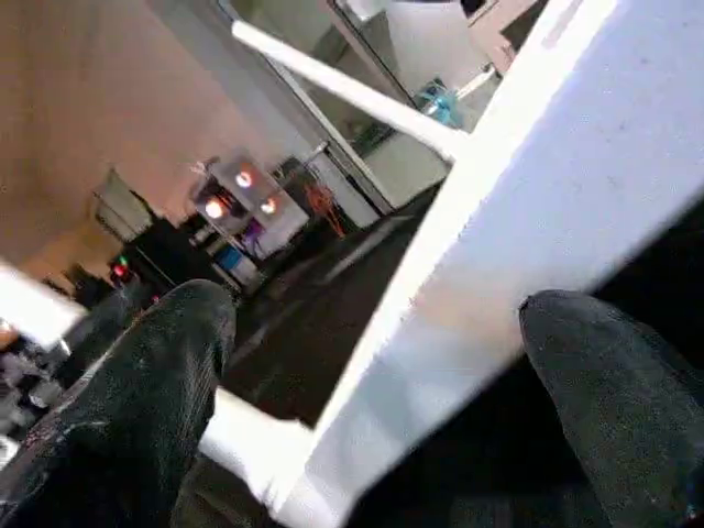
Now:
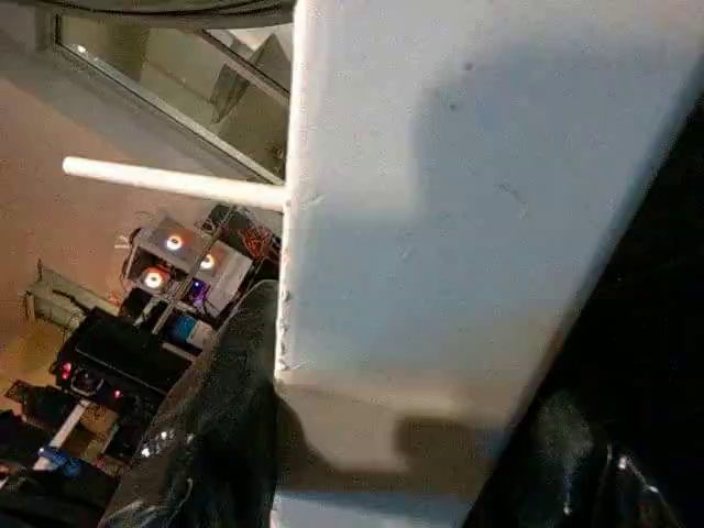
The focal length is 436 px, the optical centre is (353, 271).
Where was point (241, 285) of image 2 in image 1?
[293, 237]
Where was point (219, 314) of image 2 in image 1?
[266, 257]
